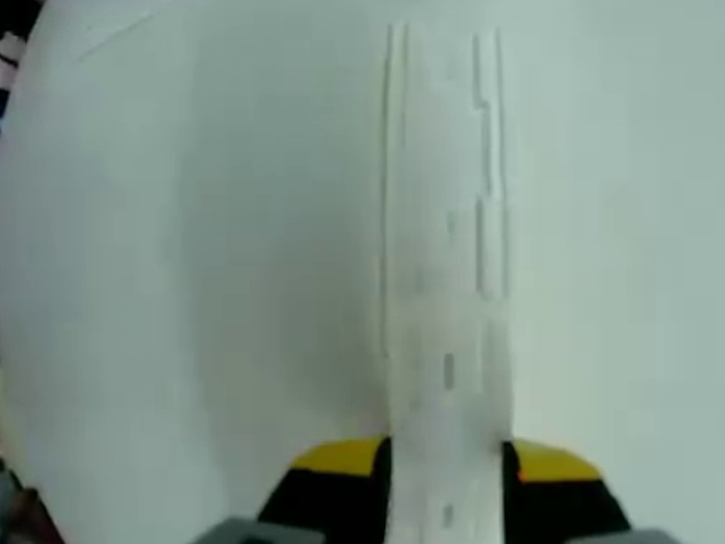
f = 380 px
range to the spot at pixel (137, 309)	5.6 in
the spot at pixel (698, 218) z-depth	3.9 in
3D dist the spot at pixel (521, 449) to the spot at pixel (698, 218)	4.3 in
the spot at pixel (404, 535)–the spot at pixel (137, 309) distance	5.5 in
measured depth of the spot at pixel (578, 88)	4.2 in
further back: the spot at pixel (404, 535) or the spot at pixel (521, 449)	the spot at pixel (404, 535)
